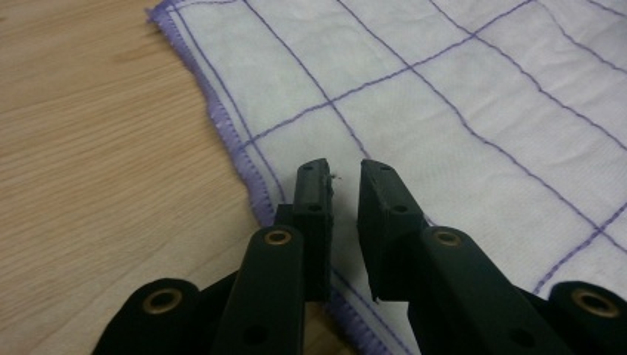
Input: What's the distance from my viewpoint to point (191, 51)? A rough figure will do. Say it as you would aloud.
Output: fifteen centimetres
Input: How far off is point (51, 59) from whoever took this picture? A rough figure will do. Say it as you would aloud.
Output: fourteen centimetres
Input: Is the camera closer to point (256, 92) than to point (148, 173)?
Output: nope
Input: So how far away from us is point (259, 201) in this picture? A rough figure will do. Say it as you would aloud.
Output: eleven centimetres
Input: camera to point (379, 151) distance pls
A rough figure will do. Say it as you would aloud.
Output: thirteen centimetres
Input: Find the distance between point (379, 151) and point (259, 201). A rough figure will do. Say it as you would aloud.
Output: five centimetres
